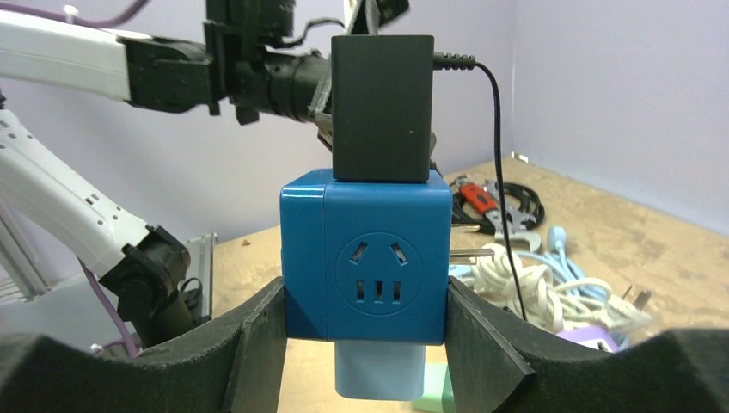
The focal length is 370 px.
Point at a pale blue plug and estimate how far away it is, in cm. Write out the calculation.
Pixel: (378, 372)
Opposite edges: (335, 368), (424, 373)
Apparent size = sqrt((424 - 335)^2 + (373 - 368)^2) = 89 px
Physical size: about 3.5 cm
Depth = focal length * physical size / apparent size = 370 * 3.5 / 89 = 14.6 cm
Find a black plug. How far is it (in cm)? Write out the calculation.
Pixel: (382, 107)
Opposite edges: (380, 182), (382, 36)
Apparent size = sqrt((382 - 380)^2 + (182 - 36)^2) = 146 px
Physical size: about 4.7 cm
Depth = focal length * physical size / apparent size = 370 * 4.7 / 146 = 11.9 cm
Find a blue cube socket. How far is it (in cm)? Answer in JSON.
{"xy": [365, 262], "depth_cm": 12.2}
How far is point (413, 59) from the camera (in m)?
0.120
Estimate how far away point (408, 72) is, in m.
0.120
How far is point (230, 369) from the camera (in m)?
0.076
